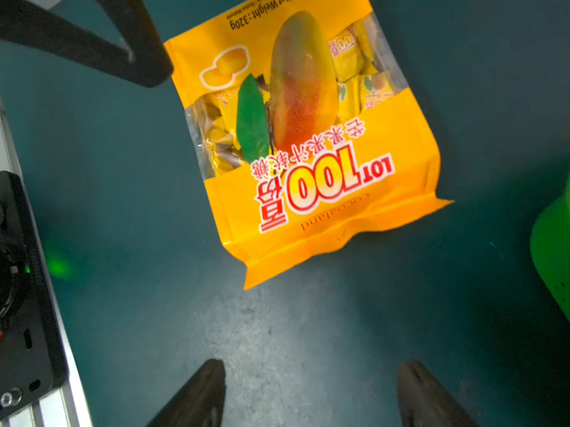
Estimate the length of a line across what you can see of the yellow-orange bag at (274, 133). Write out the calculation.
Real size ≈ 13.8 cm
Edges: (199, 165), (405, 80)
Size in the image = √((405 - 199)² + (165 - 80)²) = 223 px
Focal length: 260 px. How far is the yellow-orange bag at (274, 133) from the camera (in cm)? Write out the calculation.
Distance = focal length · real size / size in the image = 260 · 13.8 / 223 = 16.1 cm
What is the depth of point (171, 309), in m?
0.214
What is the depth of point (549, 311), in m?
0.178
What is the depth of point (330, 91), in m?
0.162
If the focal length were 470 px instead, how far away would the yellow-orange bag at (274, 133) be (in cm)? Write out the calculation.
Distance = focal length · real size / size in the image = 470 · 13.8 / 223 = 29.1 cm
